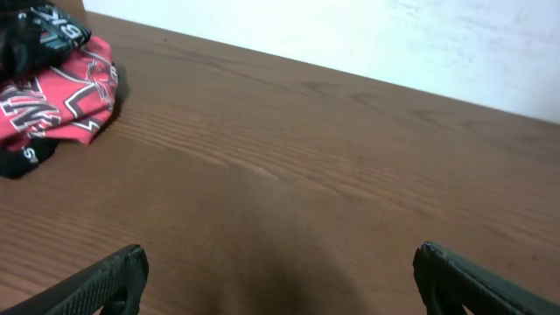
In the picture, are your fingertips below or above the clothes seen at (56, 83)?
below
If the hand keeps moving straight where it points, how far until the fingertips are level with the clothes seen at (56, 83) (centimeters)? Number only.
24.8
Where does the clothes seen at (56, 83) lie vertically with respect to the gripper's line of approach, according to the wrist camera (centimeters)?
up: 0.8
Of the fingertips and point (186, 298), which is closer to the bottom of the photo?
point (186, 298)
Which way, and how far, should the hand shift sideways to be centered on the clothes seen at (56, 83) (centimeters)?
left: 25.3
